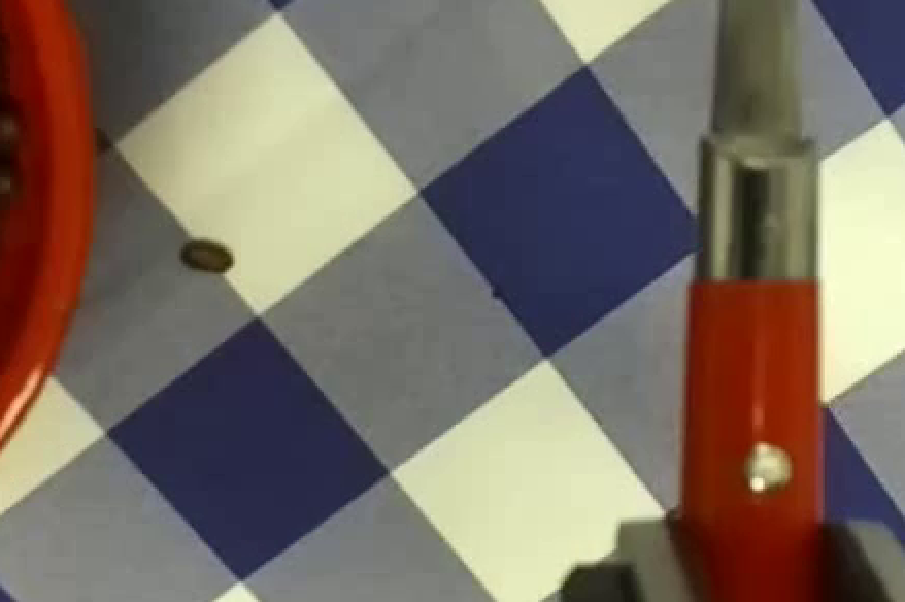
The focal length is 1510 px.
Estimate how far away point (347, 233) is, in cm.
29.5
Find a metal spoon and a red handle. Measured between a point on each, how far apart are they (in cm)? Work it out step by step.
Metal spoon: at (751, 485), depth ≈ 15.9 cm
Red handle: at (751, 382), depth ≈ 16.0 cm
Offset in the image plane ≈ 1.1 cm
Depth offset = 16.0 - 15.9 = 0.1 cm
Total distance = √(offset in the image plane² + depth offset²) = √(1.1² + 0.1²) = 1.1 cm
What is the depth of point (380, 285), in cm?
29.9
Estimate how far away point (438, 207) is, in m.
0.29
